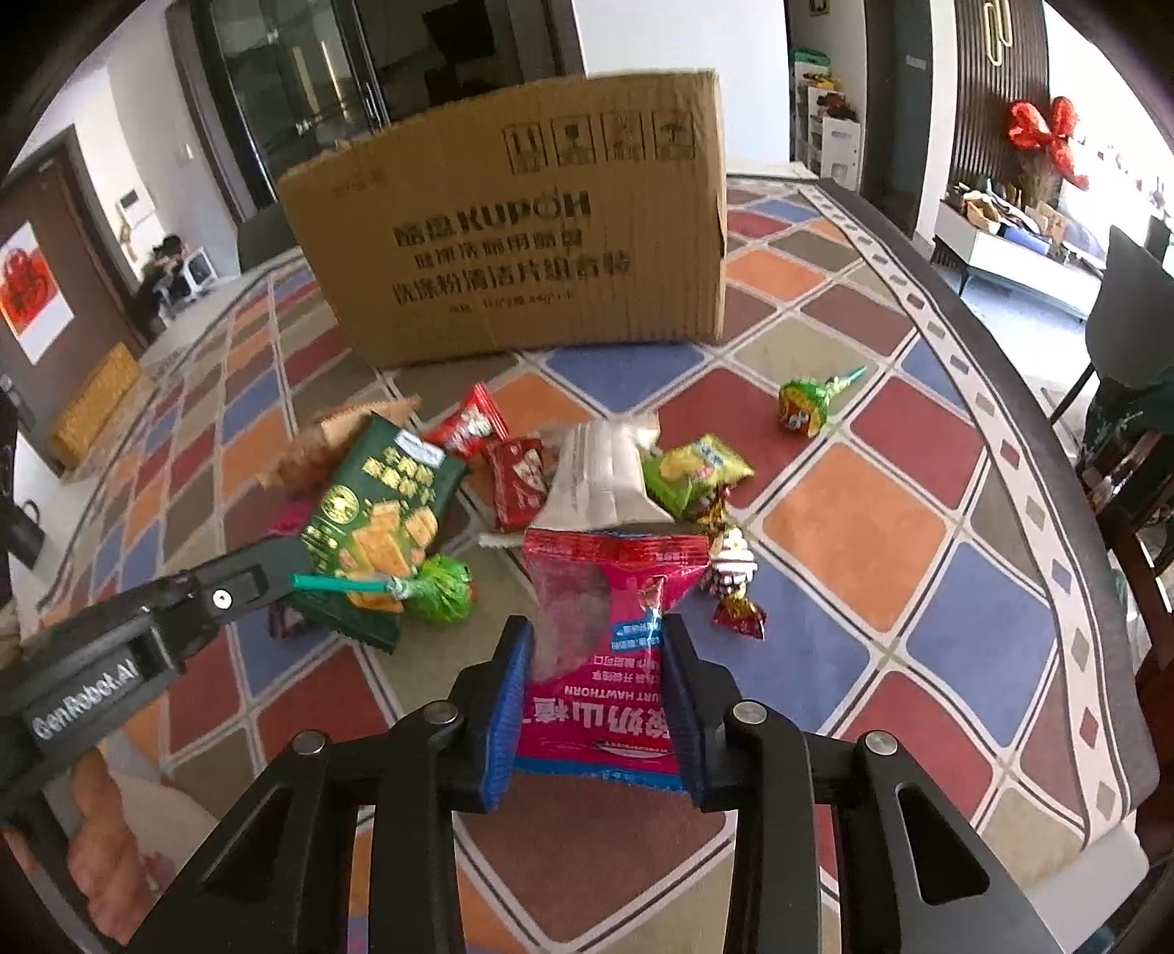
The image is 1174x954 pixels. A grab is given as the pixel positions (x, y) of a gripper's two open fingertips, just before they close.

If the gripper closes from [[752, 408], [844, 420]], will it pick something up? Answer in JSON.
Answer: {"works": true}

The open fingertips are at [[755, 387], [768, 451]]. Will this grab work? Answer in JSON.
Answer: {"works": false, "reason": "slips"}

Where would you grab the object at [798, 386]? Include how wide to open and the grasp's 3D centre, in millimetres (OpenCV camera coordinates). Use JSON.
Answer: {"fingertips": [[757, 420], [840, 417]], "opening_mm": 42, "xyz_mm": [93, -40, 187]}

